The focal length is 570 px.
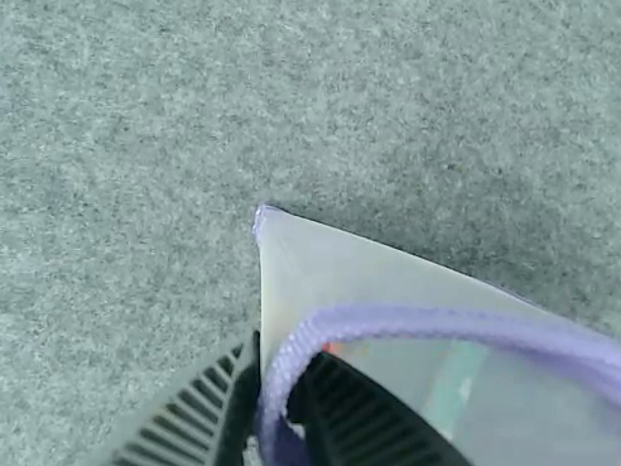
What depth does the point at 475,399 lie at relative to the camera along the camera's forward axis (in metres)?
0.278

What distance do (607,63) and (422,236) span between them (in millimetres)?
160

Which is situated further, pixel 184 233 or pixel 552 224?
pixel 552 224

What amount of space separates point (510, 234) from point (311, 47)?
0.500 feet

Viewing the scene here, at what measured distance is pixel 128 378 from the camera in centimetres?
27.8

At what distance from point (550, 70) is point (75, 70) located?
0.266 metres

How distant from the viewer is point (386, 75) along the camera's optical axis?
1.062ft

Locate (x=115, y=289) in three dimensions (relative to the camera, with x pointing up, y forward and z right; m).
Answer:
(-0.028, 0.283, -0.097)

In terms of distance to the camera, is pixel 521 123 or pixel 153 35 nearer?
pixel 153 35

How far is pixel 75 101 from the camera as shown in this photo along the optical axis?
0.294 meters

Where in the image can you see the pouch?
[438,334]

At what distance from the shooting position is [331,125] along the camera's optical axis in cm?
31.4

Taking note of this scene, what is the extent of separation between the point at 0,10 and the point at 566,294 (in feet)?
1.106

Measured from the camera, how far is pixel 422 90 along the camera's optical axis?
32.6 cm

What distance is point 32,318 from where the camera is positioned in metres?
0.275

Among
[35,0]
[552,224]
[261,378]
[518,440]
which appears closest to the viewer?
[261,378]

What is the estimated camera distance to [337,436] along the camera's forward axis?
0.095 meters

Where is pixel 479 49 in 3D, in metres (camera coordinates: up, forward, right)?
(0.106, 0.335, 0.097)
